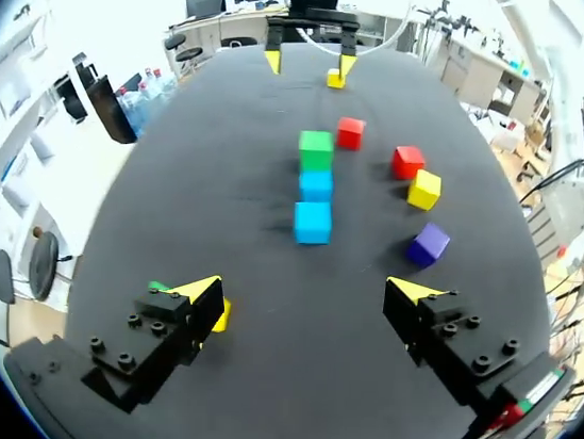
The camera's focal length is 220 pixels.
The physical width of the green cube at (x=315, y=143) comes out to 3 cm.
The Euclidean distance from the blue cube at (x=312, y=215) to the yellow cube at (x=426, y=188) measures 13 cm.
The camera sees the blue cube at (x=312, y=215) at a depth of 21 cm.
Of the purple cube at (x=426, y=249) and the red cube at (x=350, y=129), the more remote from the camera is the red cube.
In reality, the blue cube at (x=312, y=215) is 3 cm wide.
